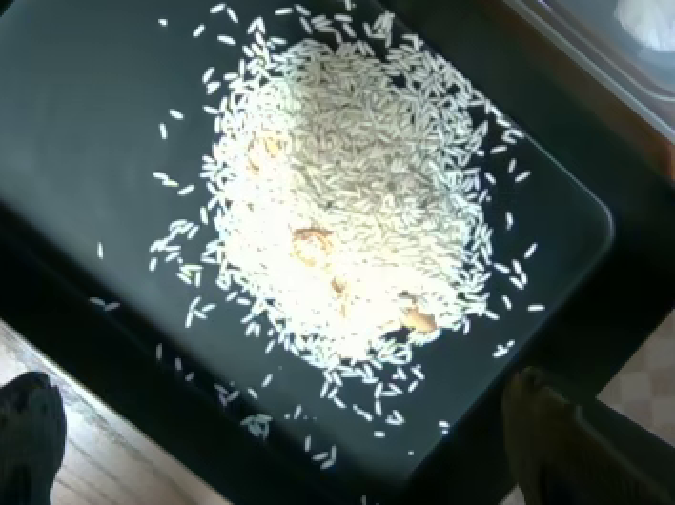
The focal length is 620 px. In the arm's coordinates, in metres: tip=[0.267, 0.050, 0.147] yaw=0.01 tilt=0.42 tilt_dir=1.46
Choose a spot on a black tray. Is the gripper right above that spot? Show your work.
Black tray: at (4, 176)
Going straight down, the gripper lands at: (255, 252)
Gap right in the picture ≈ -0.100 m
Gap up in the picture ≈ 0.029 m
Picture right, in the arm's axes = (cos(yaw), sin(yaw)) = (cos(0.01), sin(0.01)) = (1.000, 0.010)
Picture up, in the arm's axes = (-sin(yaw), cos(yaw)) = (-0.010, 1.000)
Move = gap right · picture right + gap up · picture up = -0.100 · (1.000, 0.010) + 0.029 · (-0.010, 1.000) = (-0.100, 0.028) m
New position = tip + move = (0.267, 0.050) + (-0.100, 0.028) = (0.167, 0.078) m
Length of the move = √((-0.100)² + 0.028²) = 0.104 m
Lined up (within 0.02 m)? 0.104 ≥ 0.02, so no
